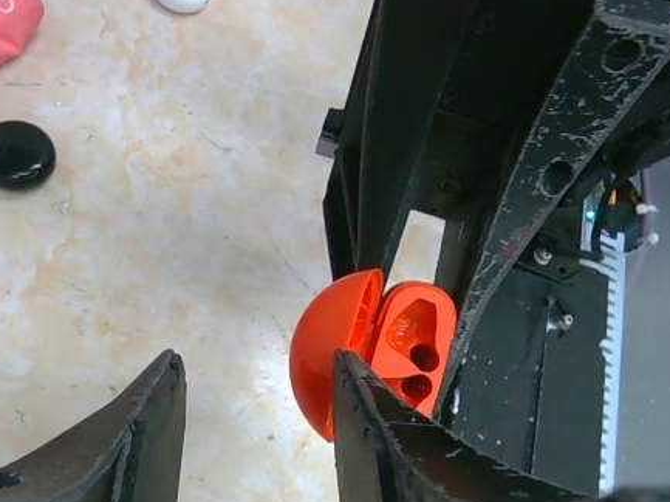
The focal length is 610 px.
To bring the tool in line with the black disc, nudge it left.
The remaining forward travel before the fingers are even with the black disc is 23.3 centimetres.
